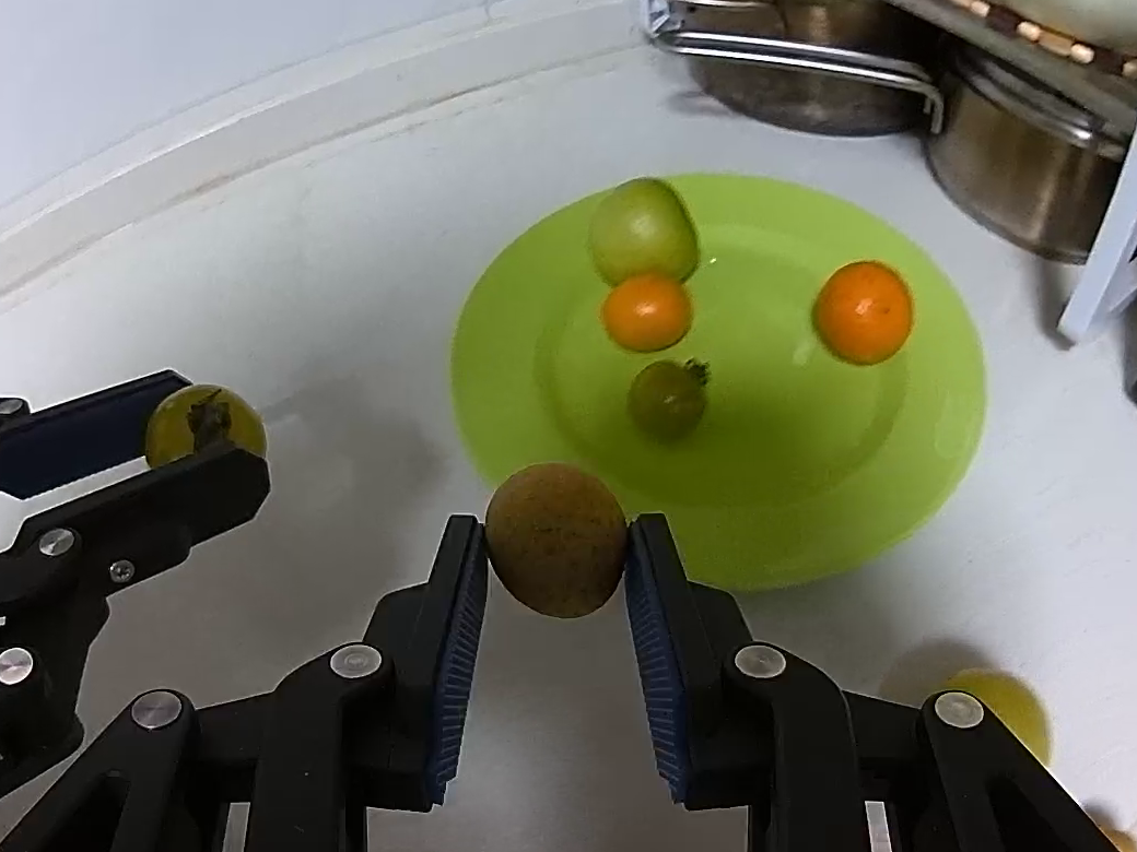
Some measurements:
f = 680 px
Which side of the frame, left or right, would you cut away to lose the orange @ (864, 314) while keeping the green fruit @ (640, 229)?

right

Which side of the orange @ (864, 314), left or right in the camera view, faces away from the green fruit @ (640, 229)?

right

